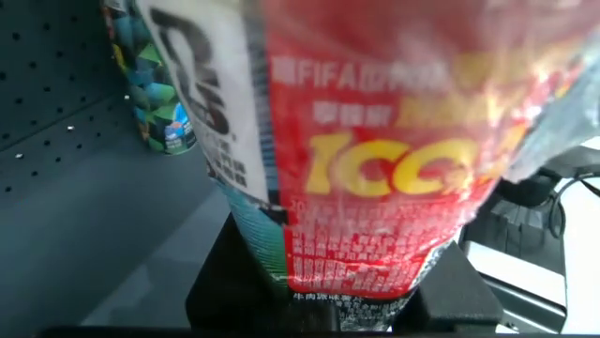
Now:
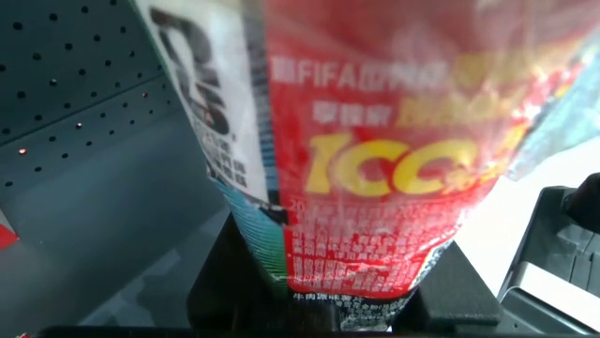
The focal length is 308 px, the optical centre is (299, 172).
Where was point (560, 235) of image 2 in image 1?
[493, 211]
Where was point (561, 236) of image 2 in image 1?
[494, 212]
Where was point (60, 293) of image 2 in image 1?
out of view
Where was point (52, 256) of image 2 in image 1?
out of view
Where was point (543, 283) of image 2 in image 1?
[484, 258]
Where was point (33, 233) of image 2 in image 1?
out of view
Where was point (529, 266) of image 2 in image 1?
[471, 244]
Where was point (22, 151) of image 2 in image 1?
out of view
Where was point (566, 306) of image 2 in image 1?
[505, 275]
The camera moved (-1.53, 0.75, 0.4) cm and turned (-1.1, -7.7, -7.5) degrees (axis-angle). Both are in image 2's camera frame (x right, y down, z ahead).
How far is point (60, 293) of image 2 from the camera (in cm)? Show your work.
In image 1: out of view, so can't triangulate
Depth by eye ≈ 24.1 cm
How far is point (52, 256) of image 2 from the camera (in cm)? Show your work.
In image 1: out of view, so can't triangulate
Depth by eye ≈ 25.7 cm
